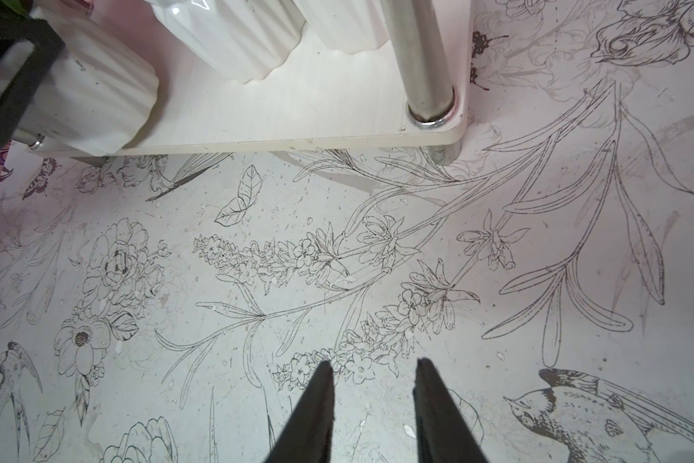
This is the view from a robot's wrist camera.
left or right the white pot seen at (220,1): left
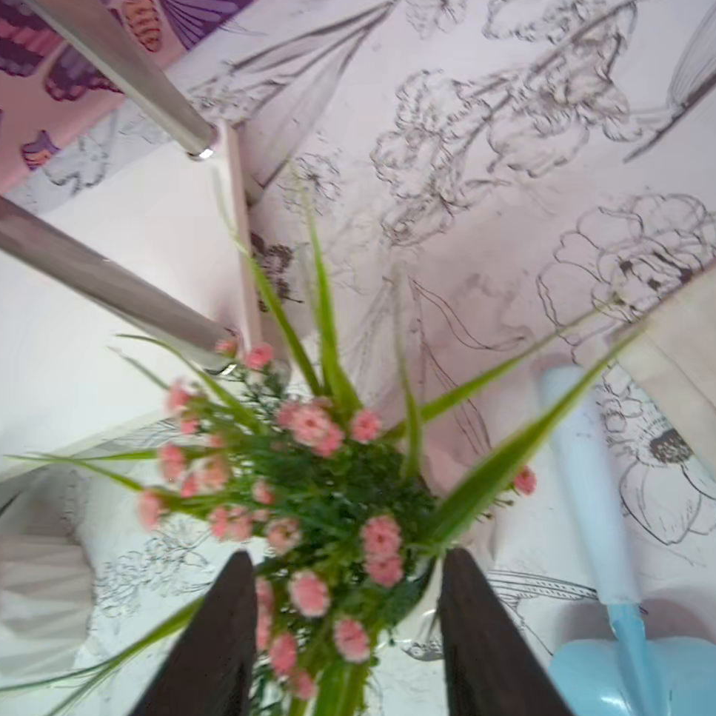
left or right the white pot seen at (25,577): left
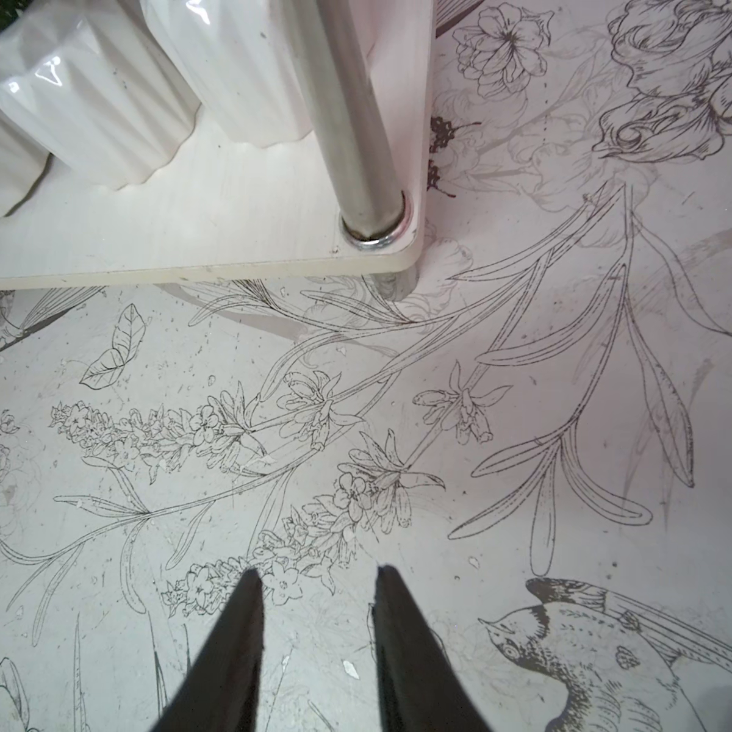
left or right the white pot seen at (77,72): left
